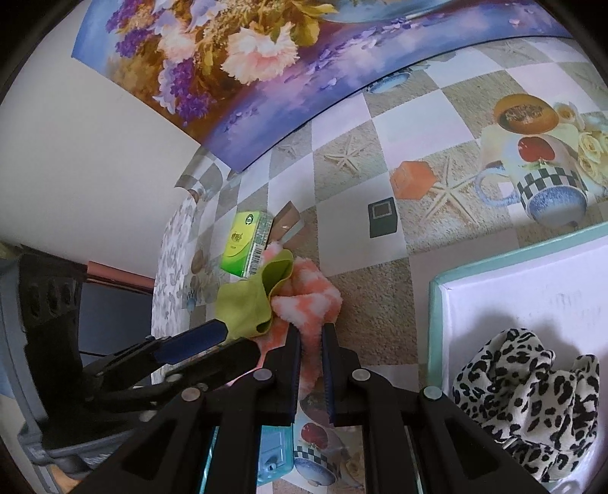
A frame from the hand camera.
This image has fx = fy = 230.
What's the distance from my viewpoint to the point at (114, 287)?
About 108.2 cm
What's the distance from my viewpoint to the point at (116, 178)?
About 41.9 cm
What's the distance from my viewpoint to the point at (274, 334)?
About 12.9 cm
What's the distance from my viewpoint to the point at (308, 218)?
About 19.1 cm
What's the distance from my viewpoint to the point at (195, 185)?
About 40.5 cm
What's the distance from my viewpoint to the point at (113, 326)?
About 99.3 cm
